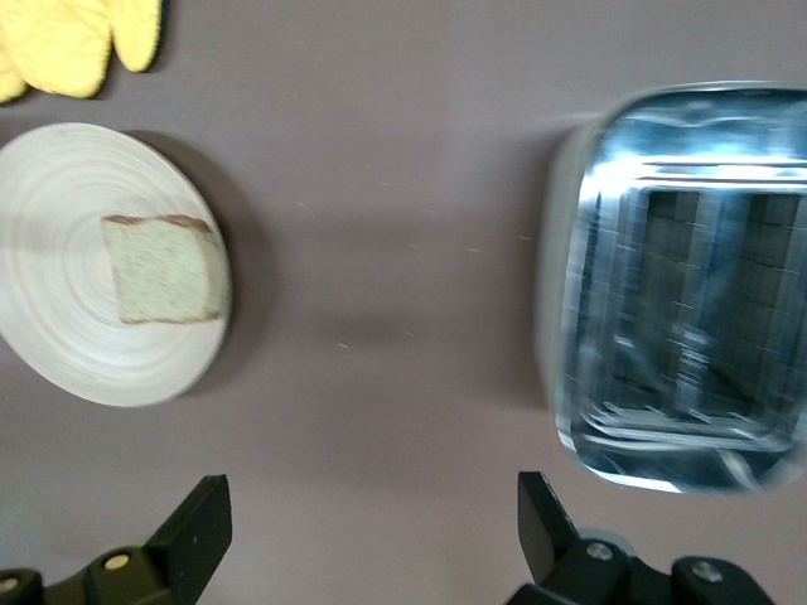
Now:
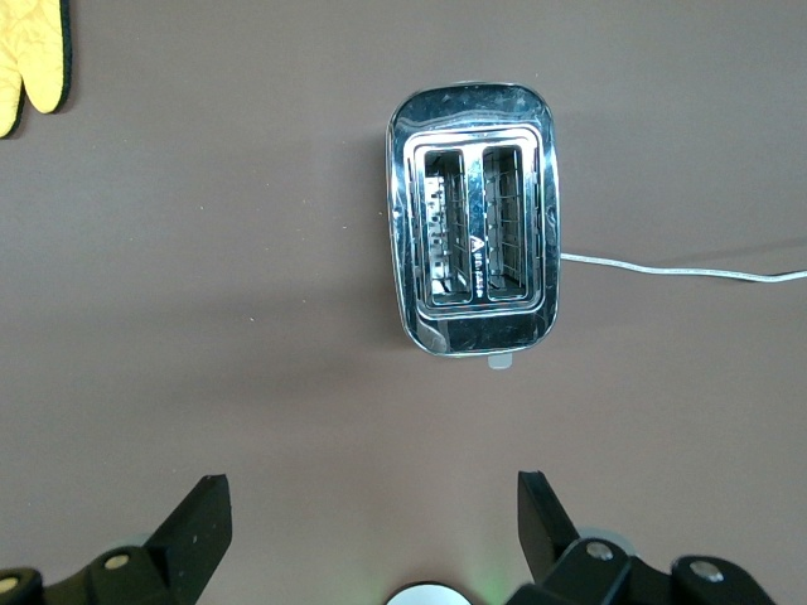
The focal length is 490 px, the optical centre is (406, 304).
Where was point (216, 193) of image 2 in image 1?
[319, 187]
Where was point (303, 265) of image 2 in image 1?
[414, 289]
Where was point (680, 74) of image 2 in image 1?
out of view
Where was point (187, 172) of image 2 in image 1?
[287, 157]
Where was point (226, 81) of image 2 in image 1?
[348, 43]
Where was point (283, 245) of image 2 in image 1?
[393, 261]
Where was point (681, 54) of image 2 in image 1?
out of view
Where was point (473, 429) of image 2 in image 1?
[598, 519]
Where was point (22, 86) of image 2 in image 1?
[111, 37]
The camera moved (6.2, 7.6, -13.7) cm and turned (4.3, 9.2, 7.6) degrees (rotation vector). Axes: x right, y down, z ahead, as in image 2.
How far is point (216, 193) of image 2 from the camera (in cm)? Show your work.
Same point in image 1: (319, 187)
Lens distortion: small
Without the rotation = (319, 187) rotated by (-4.3, -9.2, -7.6) degrees = (224, 239)
Parallax in y = 239 - 193 = 46 px
Pixels from centre = 239 - 304 = -65 px
Depth = (focal length * move down - pixels from centre * move ahead) / parallax = (490 * 7.6 - (-65) * (-13.7)) / 46 = (3724 - 890.5) / 46 = 2833.5 / 46 = 61.6 cm
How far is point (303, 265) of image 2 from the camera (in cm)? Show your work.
Same point in image 1: (414, 289)
Lens distortion: small
Without the rotation = (414, 289) rotated by (-4.3, -9.2, -7.6) degrees = (335, 330)
Parallax in y = 330 - 265 = 65 px
Pixels from centre = 330 - 304 = 26 px
Depth = (focal length * move down - pixels from centre * move ahead) / parallax = (490 * 7.6 - 26 * (-13.7)) / 65 = (3724 - (-356.2)) / 65 = 4080.2 / 65 = 62.8 cm
